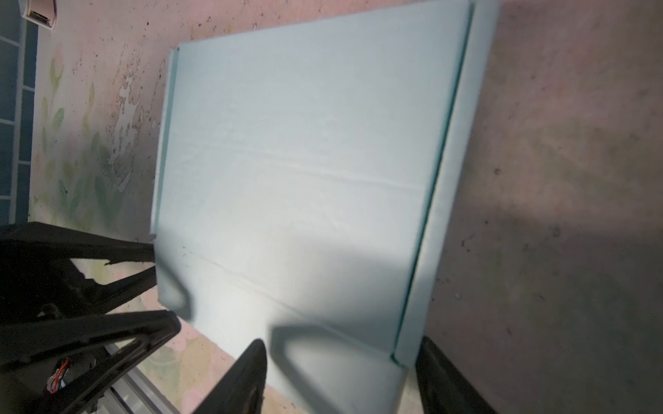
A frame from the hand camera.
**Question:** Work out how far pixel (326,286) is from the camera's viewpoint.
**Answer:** 8.5 centimeters

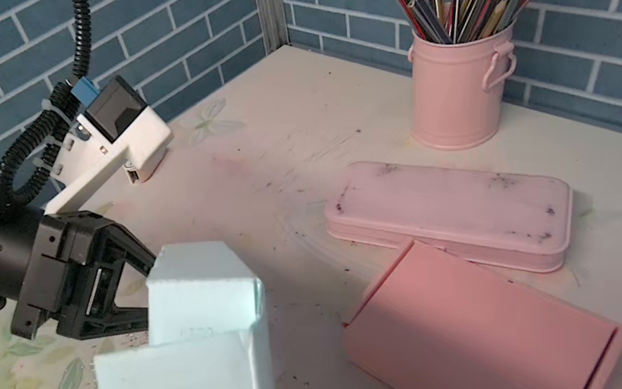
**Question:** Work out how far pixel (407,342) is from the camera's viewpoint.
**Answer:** 35.1 centimeters

